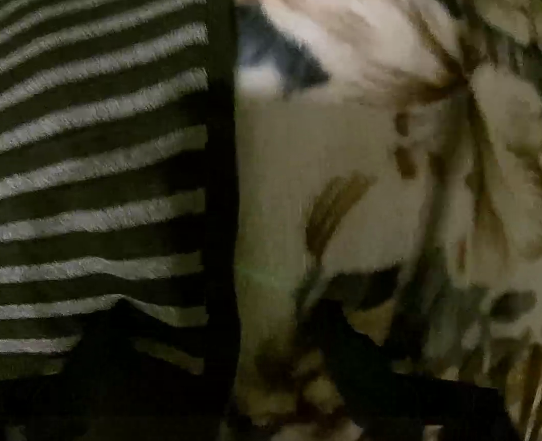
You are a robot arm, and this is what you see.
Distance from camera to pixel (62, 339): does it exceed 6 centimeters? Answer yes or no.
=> yes
